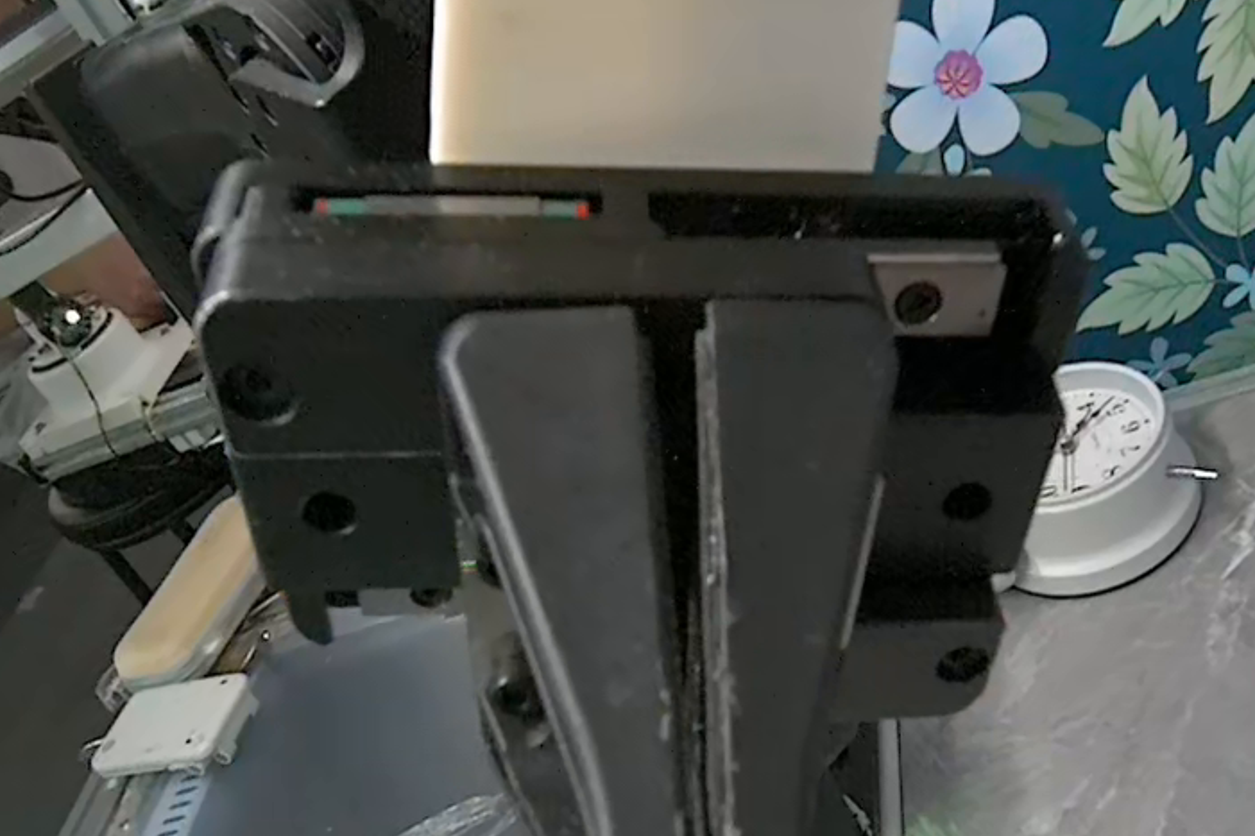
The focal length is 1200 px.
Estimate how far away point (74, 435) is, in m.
1.27
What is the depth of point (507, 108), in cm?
12.8
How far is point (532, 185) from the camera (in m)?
0.13
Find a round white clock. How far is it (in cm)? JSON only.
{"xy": [1121, 475], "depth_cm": 58.0}
